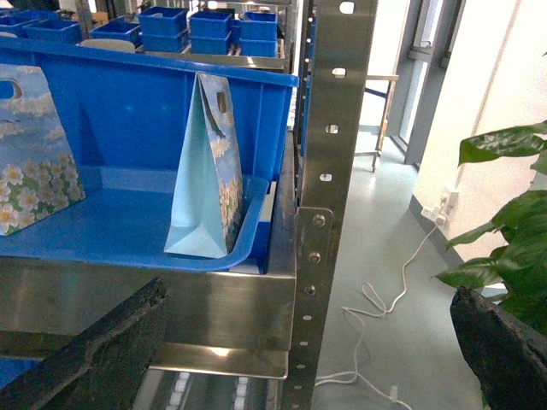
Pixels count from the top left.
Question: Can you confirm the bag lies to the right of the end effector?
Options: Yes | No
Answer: No

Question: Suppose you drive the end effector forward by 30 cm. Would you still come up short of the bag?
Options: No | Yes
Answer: No

